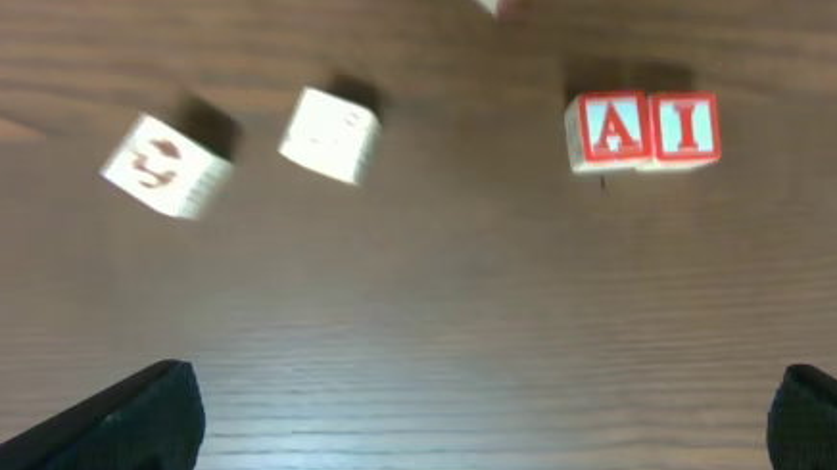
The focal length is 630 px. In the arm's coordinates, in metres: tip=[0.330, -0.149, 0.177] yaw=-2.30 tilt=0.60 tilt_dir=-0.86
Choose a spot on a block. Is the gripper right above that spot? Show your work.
Block: at (609, 133)
Spot straight below the gripper: (441, 309)
Gap right in the picture ≈ 0.069 m
Gap up in the picture ≈ 0.075 m
Picture right, in the arm's axes = (cos(yaw), sin(yaw)) = (cos(-2.30), sin(-2.30)) = (-0.666, -0.746)
Picture up, in the arm's axes = (-sin(yaw), cos(yaw)) = (0.746, -0.666)
Move = gap right * picture right + gap up * picture up = 0.069 * (-0.666, -0.746) + 0.075 * (0.746, -0.666) = (0.010, -0.101) m
Goal = tip + move = (0.330, -0.149) + (0.010, -0.101) = (0.340, -0.250) m
Distance to move = sqrt(0.010^2 + (-0.101)^2) = 0.101 m
Lined up (within 0.02 m)? 0.101 >= 0.02, so no
